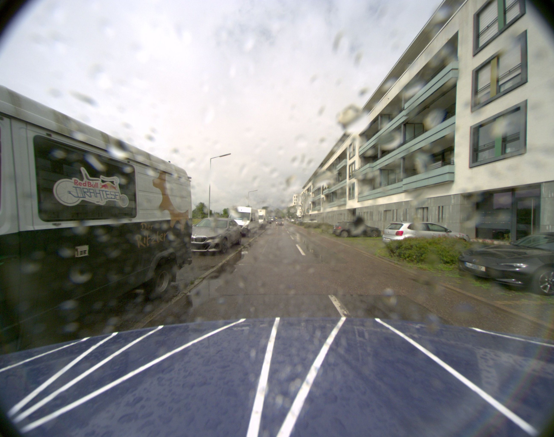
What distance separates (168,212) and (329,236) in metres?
16.3

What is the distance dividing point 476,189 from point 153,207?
16.9 meters

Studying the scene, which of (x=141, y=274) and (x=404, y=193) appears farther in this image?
(x=404, y=193)

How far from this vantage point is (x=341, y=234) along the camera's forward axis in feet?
53.4

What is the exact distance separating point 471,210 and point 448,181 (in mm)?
2364

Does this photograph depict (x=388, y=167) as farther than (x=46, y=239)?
Yes

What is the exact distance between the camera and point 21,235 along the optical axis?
5.39 feet

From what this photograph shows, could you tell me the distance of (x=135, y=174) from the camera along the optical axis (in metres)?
3.00

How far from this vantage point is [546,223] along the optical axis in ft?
29.0

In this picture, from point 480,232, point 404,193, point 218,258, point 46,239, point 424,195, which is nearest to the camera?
point 46,239

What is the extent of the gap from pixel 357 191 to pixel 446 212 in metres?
16.6

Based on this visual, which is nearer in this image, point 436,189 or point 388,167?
point 436,189

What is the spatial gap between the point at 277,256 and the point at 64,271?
691 cm

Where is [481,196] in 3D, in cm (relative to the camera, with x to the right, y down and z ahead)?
(1345, -159, 1290)

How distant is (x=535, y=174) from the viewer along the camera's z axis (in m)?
9.19

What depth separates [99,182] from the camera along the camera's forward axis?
4.37 metres

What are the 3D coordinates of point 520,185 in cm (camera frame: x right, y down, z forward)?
(1219, -177, 979)

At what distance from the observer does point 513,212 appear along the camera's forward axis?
1101 cm

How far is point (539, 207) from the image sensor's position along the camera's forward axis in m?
9.89

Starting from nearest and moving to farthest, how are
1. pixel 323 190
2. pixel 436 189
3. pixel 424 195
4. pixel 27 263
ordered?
pixel 27 263, pixel 436 189, pixel 424 195, pixel 323 190

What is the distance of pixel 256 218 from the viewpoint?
19414mm

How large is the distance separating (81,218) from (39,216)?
41 centimetres

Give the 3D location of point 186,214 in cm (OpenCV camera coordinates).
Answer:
(-219, -15, 466)
